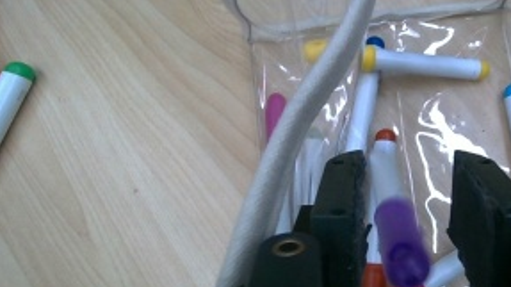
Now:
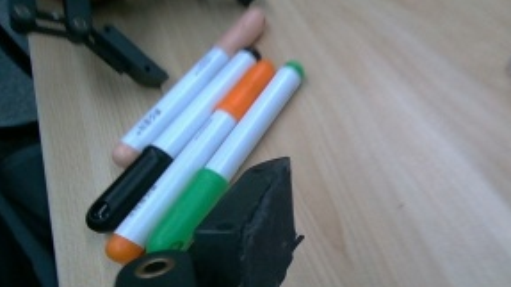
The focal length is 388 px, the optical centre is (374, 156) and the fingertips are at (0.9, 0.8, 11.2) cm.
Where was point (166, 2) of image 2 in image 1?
out of view
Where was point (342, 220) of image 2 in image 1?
[85, 209]
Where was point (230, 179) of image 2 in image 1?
out of view
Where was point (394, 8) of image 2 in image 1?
out of view
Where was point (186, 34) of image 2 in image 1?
out of view
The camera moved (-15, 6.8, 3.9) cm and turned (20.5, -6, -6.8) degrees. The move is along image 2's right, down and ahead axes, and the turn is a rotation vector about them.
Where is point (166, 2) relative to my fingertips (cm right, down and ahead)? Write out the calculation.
In image 1: out of view, so can't triangulate
Depth ≈ 28.7 cm
Right of the camera ≈ -15.5 cm
Down from the camera ≈ -11.5 cm
From the fingertips = (right, down, depth) - fingertips = (-15.5, -11.5, 28.7) - (0.9, 0.8, 11.2) = (-16.4, -12.3, 17.5) cm
Between the fingers? no
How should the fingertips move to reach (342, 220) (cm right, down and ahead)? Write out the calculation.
In image 1: (85, 209)
Lens distortion: small
Corrected for the turn = (85, 209) rotated by (-20.5, 6, 6.8) degrees = (107, 319)
Parallax in x = 107 - 342 = -235 px
Pixels from centre = 107 - 374 = -267 px
Depth = (focal length * move right - pixels from centre * move ahead) / parallax = (388 * (-15) - (-267) * 3.9) / (-235) = (-5820 - (-1041.3)) / (-235) = -4778.7 / (-235) = 20.3 cm
Right of the camera = (x - centre x) * depth / focal length = (342 - 374) * 20.3 / 388 = -1.7 cm
Down from the camera = (y - centre y) * depth / focal length = (220 - 156) * 20.3 / 388 = 3.3 cm
From the fingertips = (right, down, depth) - fingertips = (-1.7, 3.3, 20.3) - (0.9, 0.8, 11.2) = (-2.6, 2.5, 9.1) cm
Between the fingers? no
